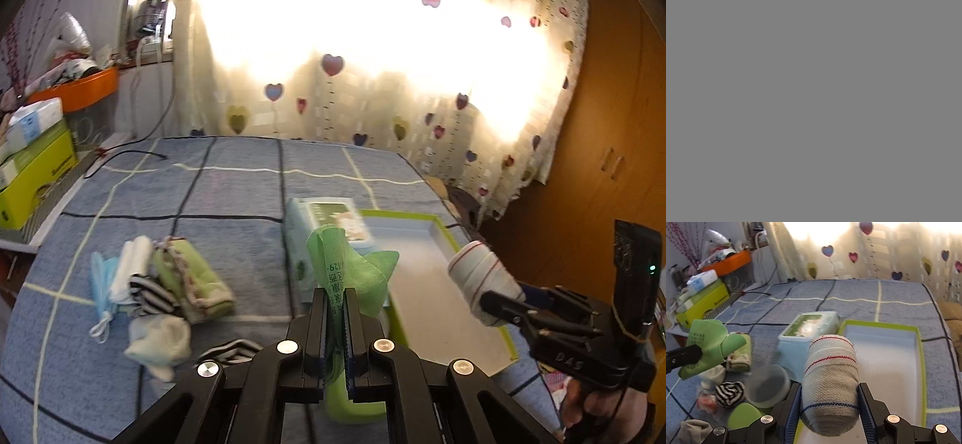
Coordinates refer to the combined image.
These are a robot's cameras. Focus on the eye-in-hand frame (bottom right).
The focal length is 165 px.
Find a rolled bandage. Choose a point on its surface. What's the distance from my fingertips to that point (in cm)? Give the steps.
Where the fingertips would meet: pixel (829, 390), depth ≈ 12.9 cm
Rolled bandage: pixel (831, 377), depth ≈ 10.8 cm
Ahead = object depth − fingertip depth = 10.8 − 12.9 = -2.1 cm
Right of the fingertips ≈ 0.1 cm
Down from the fingertips ≈ -1.5 cm
Distance = √(ahead² + right² + down²) = √((-2.1)² + 0.1² + (-1.5)²) = 2.6 cm
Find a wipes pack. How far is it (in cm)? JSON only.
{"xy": [807, 334], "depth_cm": 25.9}
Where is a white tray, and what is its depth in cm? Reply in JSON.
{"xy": [895, 366], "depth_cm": 27.1}
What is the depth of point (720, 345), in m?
0.15
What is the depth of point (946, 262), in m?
0.44
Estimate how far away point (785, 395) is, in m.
0.20
